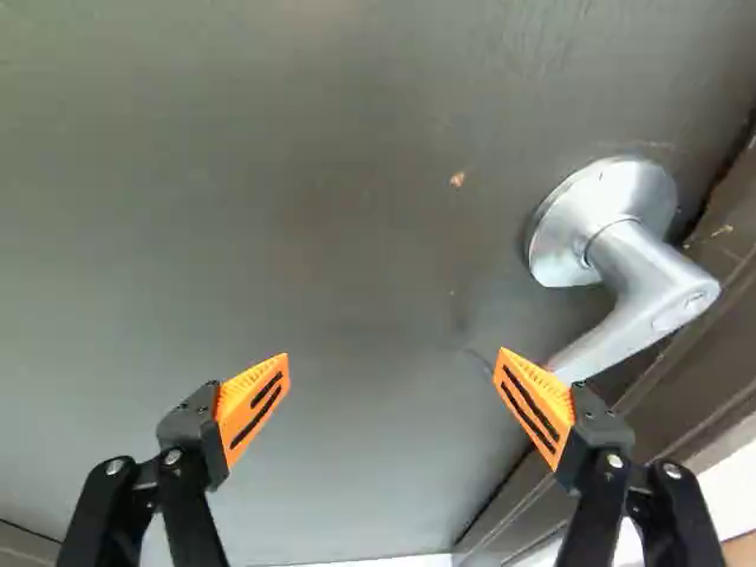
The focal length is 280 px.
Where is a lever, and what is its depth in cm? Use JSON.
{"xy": [644, 288], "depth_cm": 12.5}
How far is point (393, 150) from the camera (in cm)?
14.0
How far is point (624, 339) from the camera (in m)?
0.132
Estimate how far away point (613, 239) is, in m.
0.150
